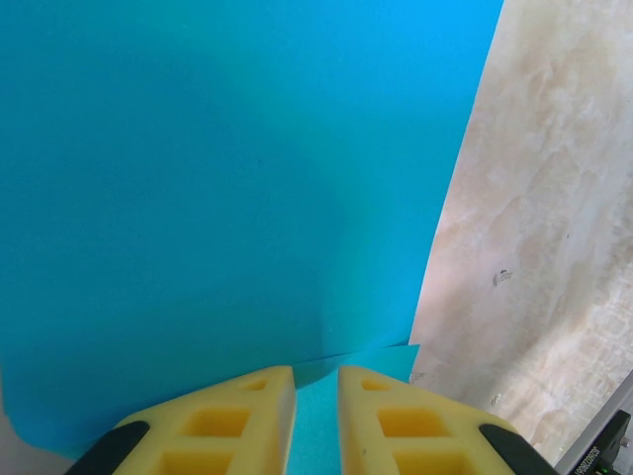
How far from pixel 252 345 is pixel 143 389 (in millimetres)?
23

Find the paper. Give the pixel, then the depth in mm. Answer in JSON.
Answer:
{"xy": [227, 178], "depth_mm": 70}

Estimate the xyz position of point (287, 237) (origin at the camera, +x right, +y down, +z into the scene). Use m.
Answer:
(-0.005, -0.001, 0.081)

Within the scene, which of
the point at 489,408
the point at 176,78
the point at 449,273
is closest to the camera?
the point at 176,78

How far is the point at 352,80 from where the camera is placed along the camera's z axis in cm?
7.9

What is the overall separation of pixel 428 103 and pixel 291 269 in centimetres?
5.3

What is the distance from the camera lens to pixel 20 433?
0.061 meters

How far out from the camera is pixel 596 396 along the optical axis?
320mm

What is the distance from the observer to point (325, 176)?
3.26 inches

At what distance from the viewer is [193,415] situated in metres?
0.069

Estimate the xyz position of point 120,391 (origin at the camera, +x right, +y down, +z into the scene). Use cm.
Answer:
(-3.4, 2.7, 6.8)

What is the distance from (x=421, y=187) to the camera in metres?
0.102

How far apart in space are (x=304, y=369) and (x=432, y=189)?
0.190 ft

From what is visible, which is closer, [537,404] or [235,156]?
[235,156]

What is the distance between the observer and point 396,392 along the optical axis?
2.94 inches

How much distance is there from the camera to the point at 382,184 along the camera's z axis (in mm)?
93

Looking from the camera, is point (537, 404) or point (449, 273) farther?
point (537, 404)

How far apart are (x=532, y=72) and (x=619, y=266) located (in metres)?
0.193
